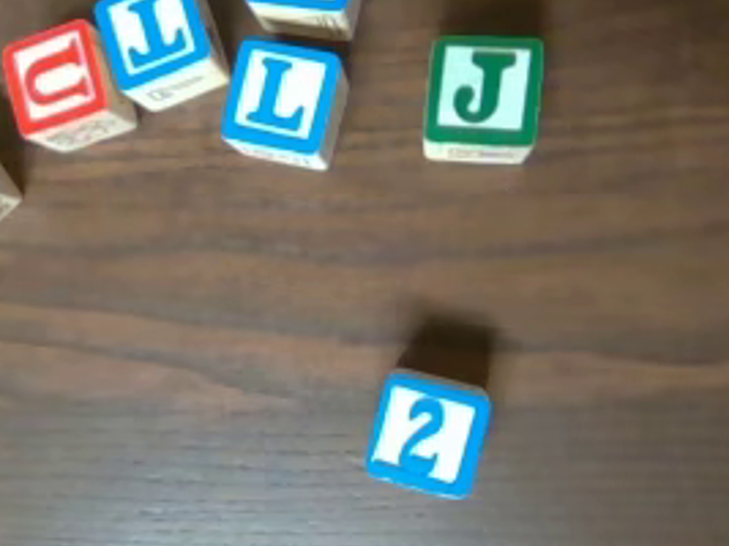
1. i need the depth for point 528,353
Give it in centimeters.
The camera is 28.3 cm from point 528,353.
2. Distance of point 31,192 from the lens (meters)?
0.296 m.
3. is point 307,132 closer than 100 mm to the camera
no
